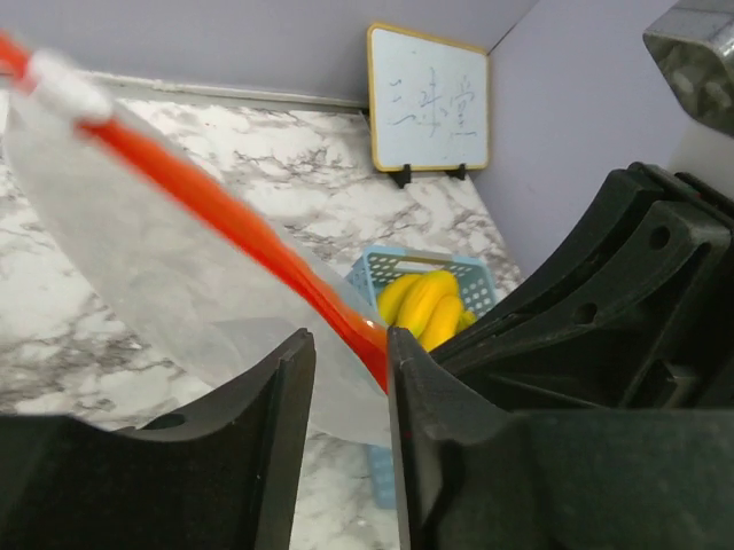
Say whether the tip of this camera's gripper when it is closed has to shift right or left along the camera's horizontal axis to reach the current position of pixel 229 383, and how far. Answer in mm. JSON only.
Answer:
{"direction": "left", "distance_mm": 23}

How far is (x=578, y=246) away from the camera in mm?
168

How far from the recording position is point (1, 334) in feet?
1.224

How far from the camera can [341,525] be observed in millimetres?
455

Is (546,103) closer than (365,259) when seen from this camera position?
No

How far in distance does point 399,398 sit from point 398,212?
2.080 ft

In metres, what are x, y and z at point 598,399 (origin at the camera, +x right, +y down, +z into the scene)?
(0.086, 0.045, 0.169)

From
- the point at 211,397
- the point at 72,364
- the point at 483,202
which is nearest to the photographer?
the point at 211,397

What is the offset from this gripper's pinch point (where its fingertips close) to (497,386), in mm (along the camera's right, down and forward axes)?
(57, 24, 29)

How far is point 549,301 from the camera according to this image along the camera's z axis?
0.560ft

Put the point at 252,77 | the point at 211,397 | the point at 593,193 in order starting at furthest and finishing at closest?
the point at 593,193 > the point at 252,77 > the point at 211,397

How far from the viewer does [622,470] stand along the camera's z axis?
0.100ft

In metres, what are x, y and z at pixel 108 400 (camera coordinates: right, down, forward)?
(-0.232, 0.105, 0.393)

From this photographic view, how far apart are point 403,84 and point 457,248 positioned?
0.275 metres

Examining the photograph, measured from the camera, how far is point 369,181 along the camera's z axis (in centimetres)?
70.9

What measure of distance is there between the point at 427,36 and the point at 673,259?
712 millimetres

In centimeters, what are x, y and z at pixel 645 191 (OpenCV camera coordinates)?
(9.2, -3.0, 15.0)

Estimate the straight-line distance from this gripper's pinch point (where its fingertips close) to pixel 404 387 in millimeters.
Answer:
57

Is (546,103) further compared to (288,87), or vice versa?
(546,103)

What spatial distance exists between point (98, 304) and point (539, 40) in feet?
2.576

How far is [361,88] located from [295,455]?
76.9cm

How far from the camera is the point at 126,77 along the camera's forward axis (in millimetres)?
551

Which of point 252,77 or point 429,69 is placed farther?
point 429,69

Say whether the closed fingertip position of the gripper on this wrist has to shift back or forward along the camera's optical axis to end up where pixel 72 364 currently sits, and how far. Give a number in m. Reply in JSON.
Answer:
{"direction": "forward", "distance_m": 0.241}

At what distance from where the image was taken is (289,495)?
9.4 centimetres

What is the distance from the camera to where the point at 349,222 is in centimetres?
64.6

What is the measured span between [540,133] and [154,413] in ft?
2.432
